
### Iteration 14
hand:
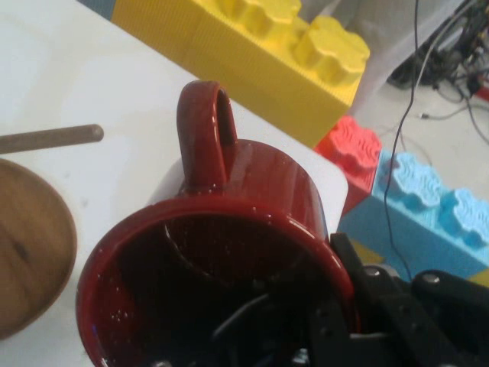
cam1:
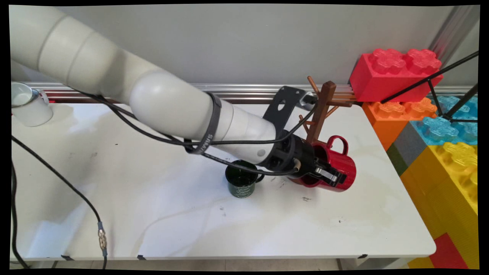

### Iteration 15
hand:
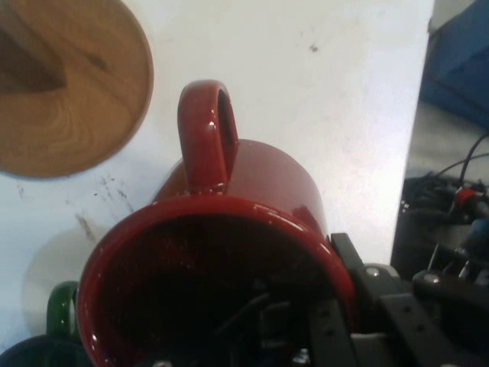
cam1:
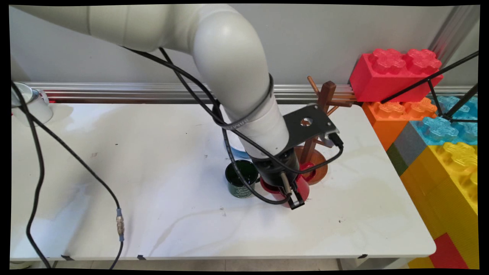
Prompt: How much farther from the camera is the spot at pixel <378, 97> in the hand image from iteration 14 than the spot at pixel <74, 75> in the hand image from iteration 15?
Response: 151.8 cm

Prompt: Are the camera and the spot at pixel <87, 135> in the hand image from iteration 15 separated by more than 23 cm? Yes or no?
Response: yes

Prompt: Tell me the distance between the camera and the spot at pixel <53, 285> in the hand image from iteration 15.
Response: approximately 33.1 cm

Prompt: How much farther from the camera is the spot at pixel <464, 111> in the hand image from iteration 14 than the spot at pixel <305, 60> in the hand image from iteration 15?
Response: 177.7 cm

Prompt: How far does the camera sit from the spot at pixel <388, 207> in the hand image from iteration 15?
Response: approximately 35.4 cm

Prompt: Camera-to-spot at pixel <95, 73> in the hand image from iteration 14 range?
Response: approximately 47.9 cm

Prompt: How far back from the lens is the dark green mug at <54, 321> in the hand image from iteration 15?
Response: approximately 27.0 cm

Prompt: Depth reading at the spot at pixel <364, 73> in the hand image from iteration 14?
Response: approximately 100.8 cm

